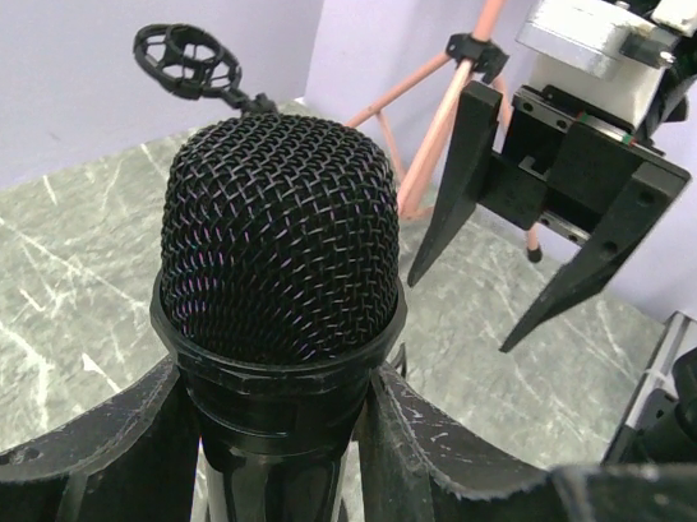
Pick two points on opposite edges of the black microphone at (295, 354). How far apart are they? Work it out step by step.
Actual size ≈ 3.9 cm
Edges: (173, 352), (386, 356)
Apparent size = √((386 − 173)² + (356 − 352)²) = 213 px
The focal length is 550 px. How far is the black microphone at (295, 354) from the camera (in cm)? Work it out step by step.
Depth = focal length × actual size ÷ apparent size = 550 × 3.9 ÷ 213 = 10.1 cm
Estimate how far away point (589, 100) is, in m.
0.27
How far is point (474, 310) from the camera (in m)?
0.69
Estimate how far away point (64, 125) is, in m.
0.69
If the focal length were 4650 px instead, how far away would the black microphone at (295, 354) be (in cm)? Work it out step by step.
Depth = focal length × actual size ÷ apparent size = 4650 × 3.9 ÷ 213 = 85.1 cm
